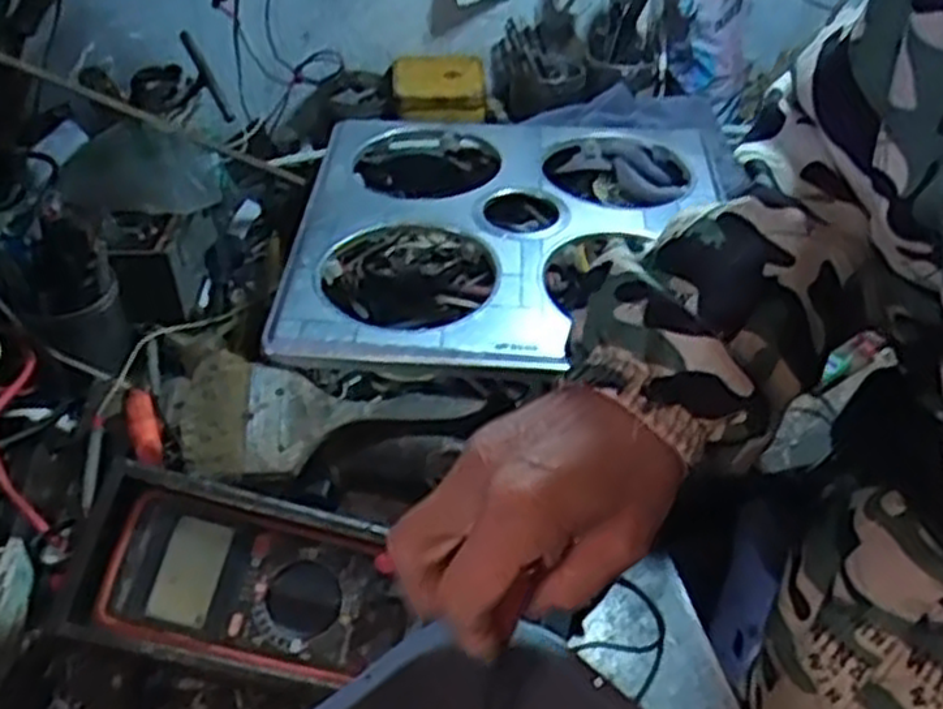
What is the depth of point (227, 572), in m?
0.53
